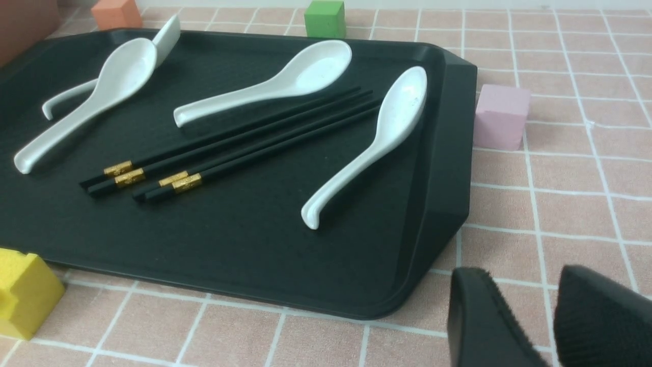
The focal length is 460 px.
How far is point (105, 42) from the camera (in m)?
0.525
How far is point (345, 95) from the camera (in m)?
0.427
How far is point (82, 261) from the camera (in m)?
0.293
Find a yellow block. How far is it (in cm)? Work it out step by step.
Position in the image: (25, 296)
Edges: (32, 253), (32, 337)
Size in pixels = 337 - 253 = 84 px
Actual size ≈ 5.1 cm
Depth = focal length * actual size / size in pixels = 460 * 5.1 / 84 = 27.9 cm
